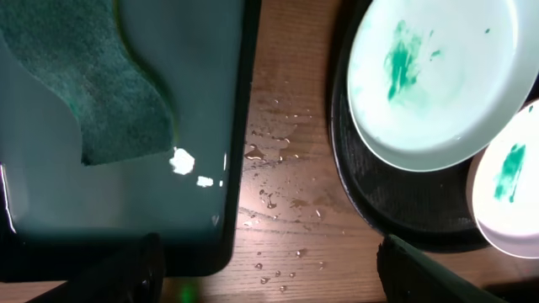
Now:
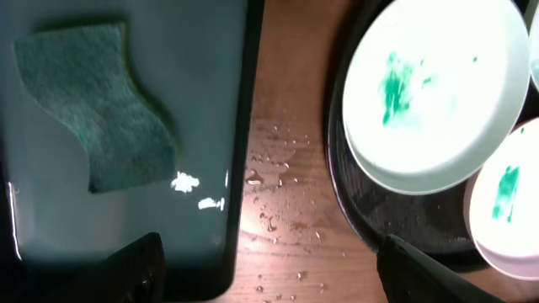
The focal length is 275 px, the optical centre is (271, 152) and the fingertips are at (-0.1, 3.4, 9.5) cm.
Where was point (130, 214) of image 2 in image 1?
[126, 188]
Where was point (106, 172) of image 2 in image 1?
[100, 143]
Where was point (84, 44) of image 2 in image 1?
[71, 2]
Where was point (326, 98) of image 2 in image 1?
[330, 70]
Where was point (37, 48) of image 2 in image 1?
[19, 4]
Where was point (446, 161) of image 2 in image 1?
[452, 137]
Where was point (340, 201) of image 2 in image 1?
[342, 178]
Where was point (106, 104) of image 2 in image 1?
[98, 70]
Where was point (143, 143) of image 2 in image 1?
[138, 113]
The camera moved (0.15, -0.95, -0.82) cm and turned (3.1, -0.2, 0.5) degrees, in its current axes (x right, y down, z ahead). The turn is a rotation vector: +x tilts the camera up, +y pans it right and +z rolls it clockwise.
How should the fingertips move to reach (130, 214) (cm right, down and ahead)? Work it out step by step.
In image 1: (126, 188)
Lens distortion: small, but the point shifts too little to triangulate reliably
Depth ≈ 23.7 cm
Right of the camera ≈ -12.3 cm
Down from the camera ≈ 5.4 cm
From the fingertips = (right, down, depth) − fingertips = (-12.3, 5.4, 23.7) − (-0.1, 3.4, 9.5) = (-12.2, 2.0, 14.2) cm
Between the fingers? no
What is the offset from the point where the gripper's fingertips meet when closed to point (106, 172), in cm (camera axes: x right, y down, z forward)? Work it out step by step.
In image 1: (100, 143)
Lens distortion: small
With the camera's turn undone = (100, 143) rotated by (-3.1, 0.2, -0.5) degrees = (101, 159)
Shift in y = 159 − 172 = -13 px
Pixels from centre = 159 − 152 = 7 px
Depth = (focal length × move down − pixels from centre × move ahead) ÷ shift = (275 × (-0.95) − 7 × (-0.82)) ÷ (-13) = (-261.25 − (-5.74)) ÷ (-13) = -255.51 ÷ (-13) = 19.7 cm
Right of the camera ≈ -12.0 cm
Down from the camera ≈ 1.5 cm
From the fingertips = (right, down, depth) − fingertips = (-12.0, 1.5, 19.7) − (-0.1, 3.4, 9.5) = (-11.9, -1.9, 10.2) cm
Between the fingers? no
